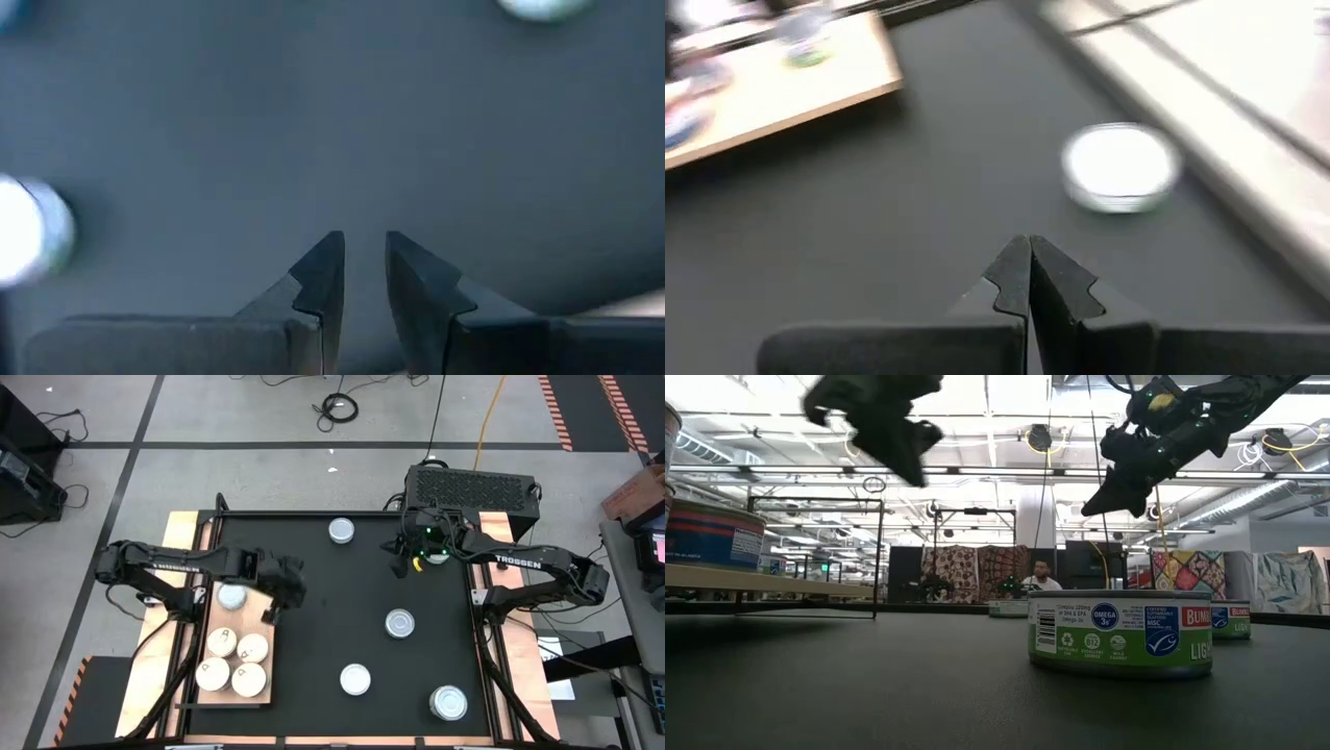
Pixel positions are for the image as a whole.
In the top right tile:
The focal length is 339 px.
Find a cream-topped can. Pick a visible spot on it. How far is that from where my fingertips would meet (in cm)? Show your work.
Where the fingertips would meet: pixel (1032, 247), depth: about 10.9 cm
Cream-topped can: pixel (1122, 168), depth: about 29.3 cm
Ahead = object depth - fingertip depth = 29.3 - 10.9 = 18.4 cm
Right of the fingertips: about 9.6 cm
Down from the fingertips: about -3.7 cm
Distance = sqrt(ahead^2 + right^2 + down^2) = sqrt(18.4^2 + 9.6^2 + (-3.7)^2) = 21.1 cm
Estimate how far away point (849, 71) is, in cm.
40.3
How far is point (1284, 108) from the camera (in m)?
1.462
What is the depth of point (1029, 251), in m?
0.089
